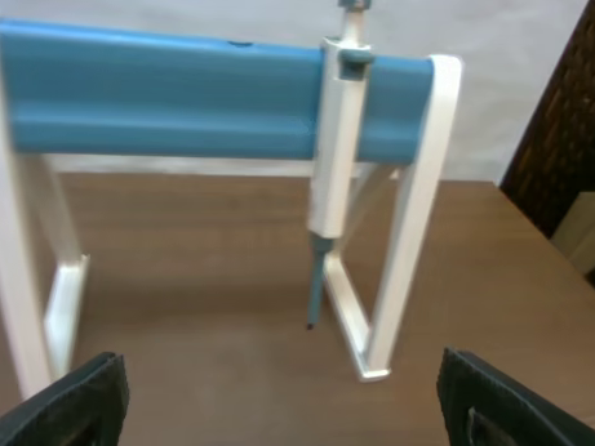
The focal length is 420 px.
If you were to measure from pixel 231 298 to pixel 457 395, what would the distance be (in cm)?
38.1

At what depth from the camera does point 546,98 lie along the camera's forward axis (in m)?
0.69

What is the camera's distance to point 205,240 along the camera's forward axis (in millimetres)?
516

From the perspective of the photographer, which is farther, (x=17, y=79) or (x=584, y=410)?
(x=584, y=410)

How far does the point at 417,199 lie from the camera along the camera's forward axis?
324 millimetres

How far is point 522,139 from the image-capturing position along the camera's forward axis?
0.73m

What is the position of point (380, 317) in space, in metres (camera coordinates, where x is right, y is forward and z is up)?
(0.073, 0.375, -0.084)

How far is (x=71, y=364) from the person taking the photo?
367 millimetres

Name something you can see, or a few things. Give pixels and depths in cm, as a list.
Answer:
- pipette (334, 152): 27.0 cm

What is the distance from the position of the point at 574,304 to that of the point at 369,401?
0.33 meters

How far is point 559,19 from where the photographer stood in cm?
61.1

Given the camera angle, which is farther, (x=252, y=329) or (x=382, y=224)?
(x=382, y=224)

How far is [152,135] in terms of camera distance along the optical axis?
0.844ft

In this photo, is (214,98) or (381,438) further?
(381,438)

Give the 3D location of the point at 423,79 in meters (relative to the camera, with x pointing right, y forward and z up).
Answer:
(0.085, 0.287, 0.097)

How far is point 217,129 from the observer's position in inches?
10.51

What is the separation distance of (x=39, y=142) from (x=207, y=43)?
114 millimetres

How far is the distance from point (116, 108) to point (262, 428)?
0.28 metres
